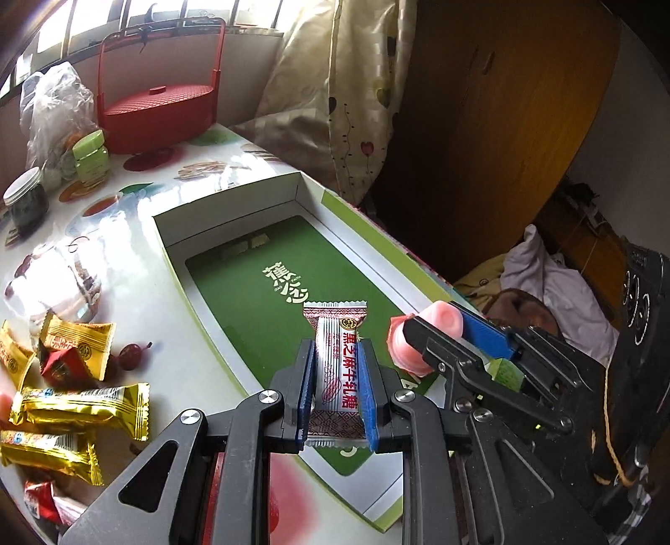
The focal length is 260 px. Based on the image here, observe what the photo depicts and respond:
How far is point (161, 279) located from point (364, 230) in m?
0.168

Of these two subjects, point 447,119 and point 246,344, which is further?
point 447,119

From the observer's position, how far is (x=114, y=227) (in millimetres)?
181

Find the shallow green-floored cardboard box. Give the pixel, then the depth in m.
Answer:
(235, 268), 0.186 m

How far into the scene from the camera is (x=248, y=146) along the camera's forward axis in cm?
32.7

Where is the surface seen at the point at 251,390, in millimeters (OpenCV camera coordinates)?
(-47, 63, 136)

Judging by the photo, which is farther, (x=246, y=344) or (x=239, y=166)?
(x=239, y=166)

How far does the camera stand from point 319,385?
10.0 cm

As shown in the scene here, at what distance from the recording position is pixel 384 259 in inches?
8.12

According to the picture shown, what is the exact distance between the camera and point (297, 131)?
53.1 centimetres

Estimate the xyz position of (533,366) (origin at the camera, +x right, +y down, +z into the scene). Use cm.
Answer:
(11.9, 5.0, 11.2)

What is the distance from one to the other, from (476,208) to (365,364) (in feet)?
2.815

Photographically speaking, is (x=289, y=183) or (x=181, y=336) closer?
(x=181, y=336)

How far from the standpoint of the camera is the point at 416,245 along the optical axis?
0.978 m

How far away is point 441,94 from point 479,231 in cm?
48.6

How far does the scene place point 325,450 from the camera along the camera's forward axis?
12.3 cm

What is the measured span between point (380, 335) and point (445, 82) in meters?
0.823

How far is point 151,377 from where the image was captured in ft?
0.400

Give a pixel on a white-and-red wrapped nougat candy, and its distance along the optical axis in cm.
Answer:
(337, 361), 10.8 cm
